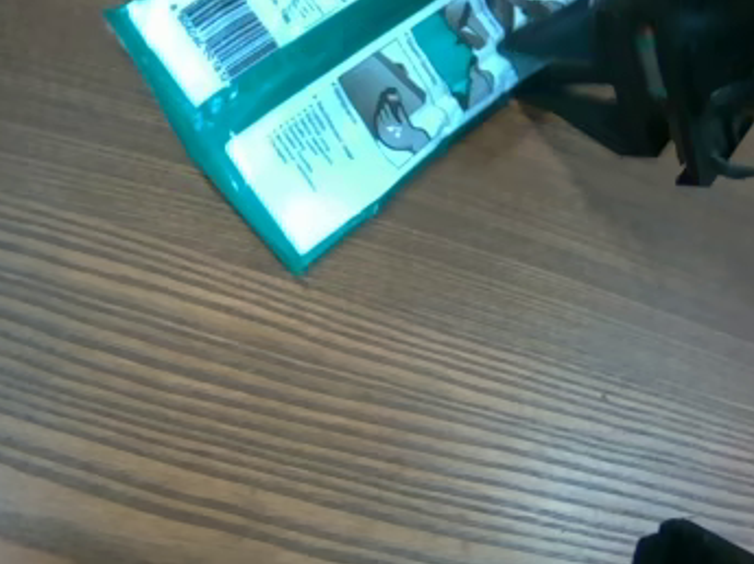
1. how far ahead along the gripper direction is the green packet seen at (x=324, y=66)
Moving straight along its axis, the tool tip reaches the level of the green packet seen at (x=324, y=66) after 26.7 centimeters.
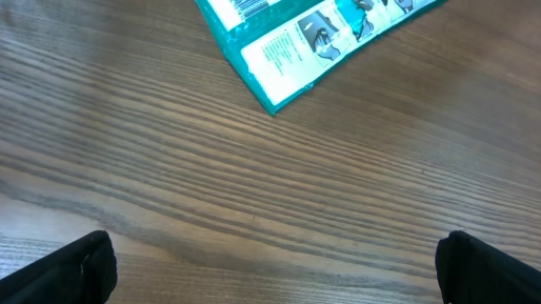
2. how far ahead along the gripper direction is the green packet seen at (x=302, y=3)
Moving straight along its axis, the tool tip reaches the level of the green packet seen at (x=302, y=3) after 27.5 centimeters.
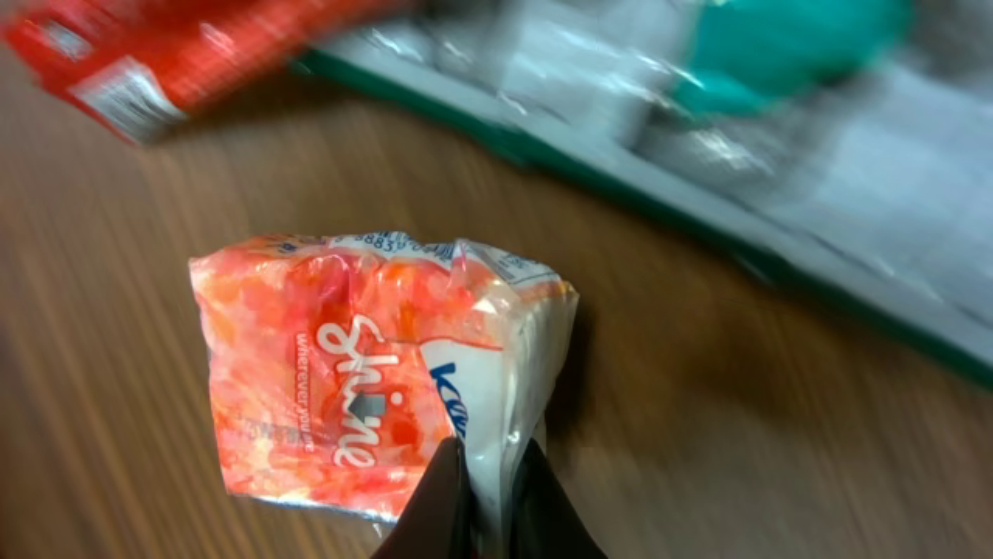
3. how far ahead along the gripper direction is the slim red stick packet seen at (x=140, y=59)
Moving straight along its axis, the tool tip reaches the level of the slim red stick packet seen at (x=140, y=59) after 3.8 centimeters.
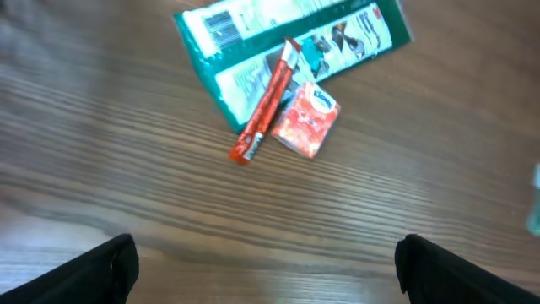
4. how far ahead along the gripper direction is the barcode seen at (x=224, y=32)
Moving straight along its axis, the tool tip reaches the level of the barcode seen at (x=224, y=32) after 25.3 centimeters.
